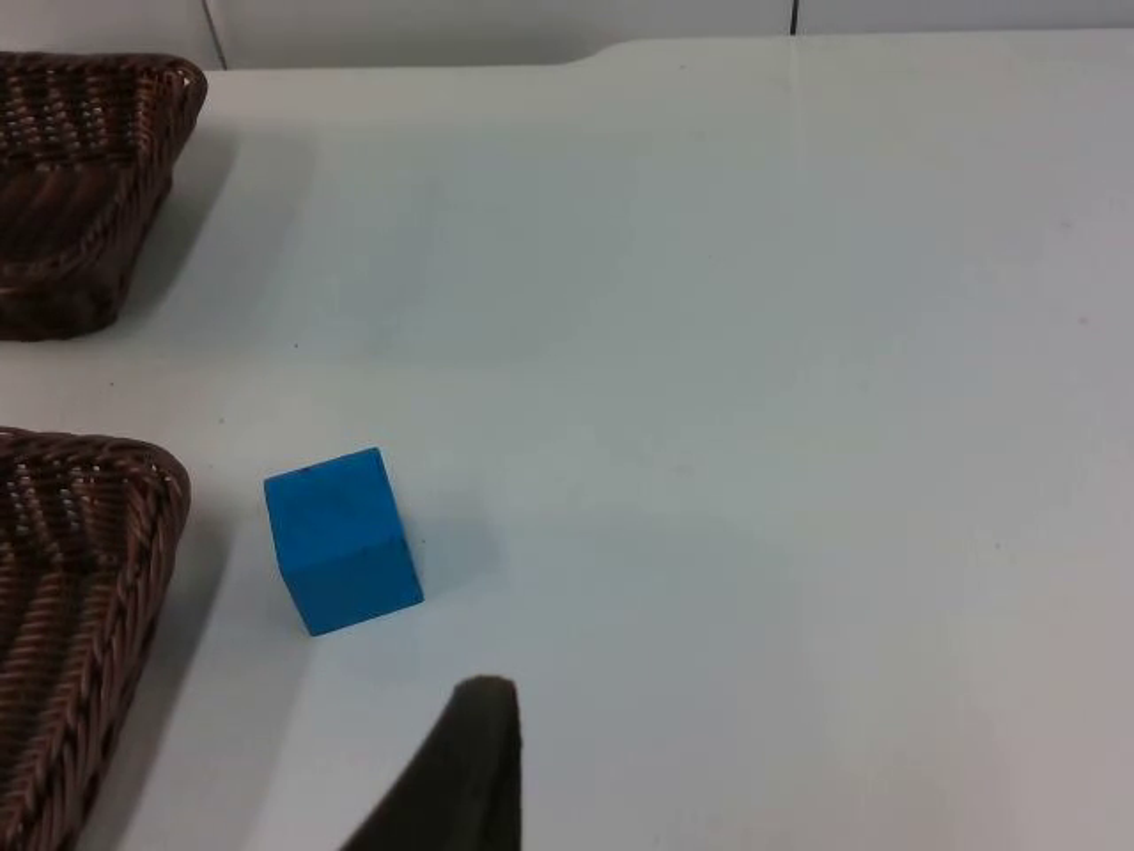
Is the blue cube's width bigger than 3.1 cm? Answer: Yep.
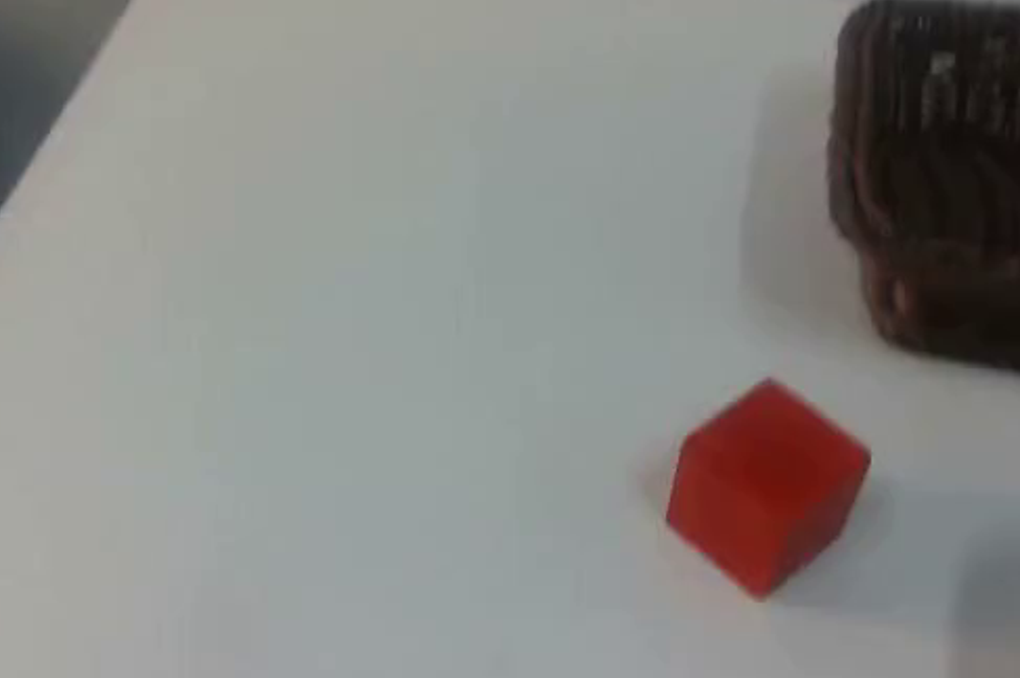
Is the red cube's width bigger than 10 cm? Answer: Nope.
